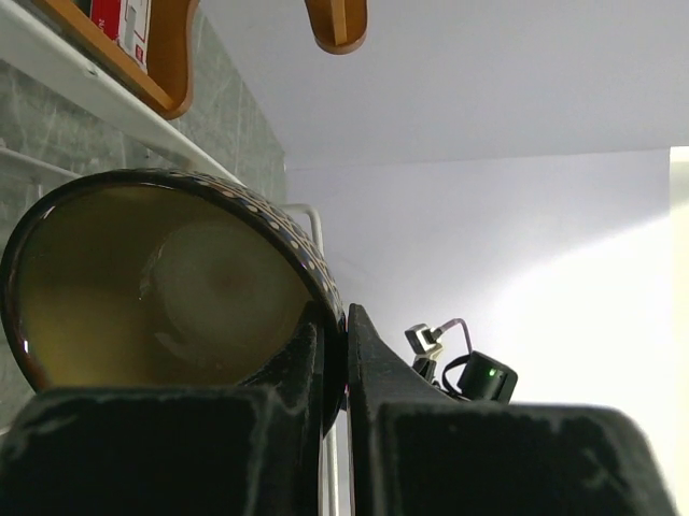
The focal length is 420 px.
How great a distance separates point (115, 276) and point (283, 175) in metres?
0.80

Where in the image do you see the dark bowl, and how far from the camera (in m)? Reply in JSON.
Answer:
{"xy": [162, 290], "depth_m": 0.167}

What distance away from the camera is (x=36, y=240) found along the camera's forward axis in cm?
13.0

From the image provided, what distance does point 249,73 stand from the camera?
0.61 metres

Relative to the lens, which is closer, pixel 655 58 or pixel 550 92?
pixel 655 58

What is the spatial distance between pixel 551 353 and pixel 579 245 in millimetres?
249

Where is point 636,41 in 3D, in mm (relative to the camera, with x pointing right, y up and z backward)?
(378, 283, -537)

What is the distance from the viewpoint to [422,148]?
909 mm

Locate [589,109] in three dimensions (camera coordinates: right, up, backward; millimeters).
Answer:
(427, 264, -724)

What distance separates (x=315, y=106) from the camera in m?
0.72

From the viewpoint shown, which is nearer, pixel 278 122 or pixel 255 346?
pixel 255 346

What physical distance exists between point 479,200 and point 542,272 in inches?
8.39

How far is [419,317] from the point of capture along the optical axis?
94.8 cm

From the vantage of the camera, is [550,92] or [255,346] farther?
[550,92]

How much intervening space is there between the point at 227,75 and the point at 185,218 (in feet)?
1.51

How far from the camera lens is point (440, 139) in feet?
2.81

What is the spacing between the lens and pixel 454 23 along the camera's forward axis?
0.50 meters

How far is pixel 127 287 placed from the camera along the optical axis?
0.16 meters
